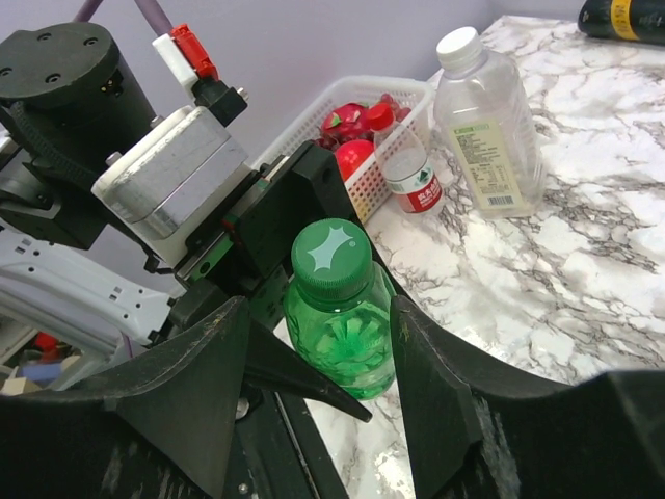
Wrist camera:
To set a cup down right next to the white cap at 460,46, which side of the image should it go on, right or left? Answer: right
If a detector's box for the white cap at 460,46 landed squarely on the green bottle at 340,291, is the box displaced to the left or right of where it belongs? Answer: left
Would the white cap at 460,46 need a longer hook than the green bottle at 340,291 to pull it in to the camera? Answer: yes
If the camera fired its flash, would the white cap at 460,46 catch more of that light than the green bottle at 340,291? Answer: no
